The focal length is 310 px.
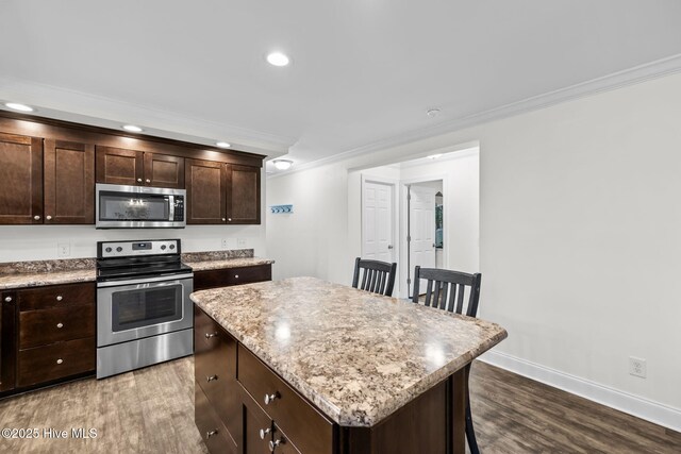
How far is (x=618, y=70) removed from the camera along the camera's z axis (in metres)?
2.18

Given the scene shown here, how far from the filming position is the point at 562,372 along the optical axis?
2541 millimetres

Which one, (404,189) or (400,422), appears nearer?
(400,422)

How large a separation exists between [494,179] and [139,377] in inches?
150

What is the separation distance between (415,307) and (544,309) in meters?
1.70

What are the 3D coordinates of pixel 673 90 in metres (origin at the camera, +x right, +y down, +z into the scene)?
(2.25, -0.92, 2.08)

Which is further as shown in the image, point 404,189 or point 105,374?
point 404,189

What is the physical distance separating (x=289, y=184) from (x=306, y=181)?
59 centimetres

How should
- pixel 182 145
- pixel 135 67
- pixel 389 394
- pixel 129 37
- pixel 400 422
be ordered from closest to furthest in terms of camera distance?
pixel 389 394 < pixel 400 422 < pixel 129 37 < pixel 135 67 < pixel 182 145

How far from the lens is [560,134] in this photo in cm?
256

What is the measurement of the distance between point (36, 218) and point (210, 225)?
5.18 ft

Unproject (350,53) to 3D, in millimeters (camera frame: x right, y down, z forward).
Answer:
(66, -1132, 2000)

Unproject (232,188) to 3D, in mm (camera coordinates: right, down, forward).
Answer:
(-1367, -485, 3879)

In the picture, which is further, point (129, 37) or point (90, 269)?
point (90, 269)

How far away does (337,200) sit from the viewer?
489 centimetres

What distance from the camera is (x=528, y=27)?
5.66 ft

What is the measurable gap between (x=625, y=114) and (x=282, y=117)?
2866mm

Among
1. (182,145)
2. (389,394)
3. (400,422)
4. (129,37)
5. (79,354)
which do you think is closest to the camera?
(389,394)

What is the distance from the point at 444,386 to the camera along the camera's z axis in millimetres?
1127

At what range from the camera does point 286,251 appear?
607cm

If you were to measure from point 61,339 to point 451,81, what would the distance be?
3.83m

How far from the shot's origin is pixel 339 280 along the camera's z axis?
4.92 meters

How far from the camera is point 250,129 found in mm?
3561
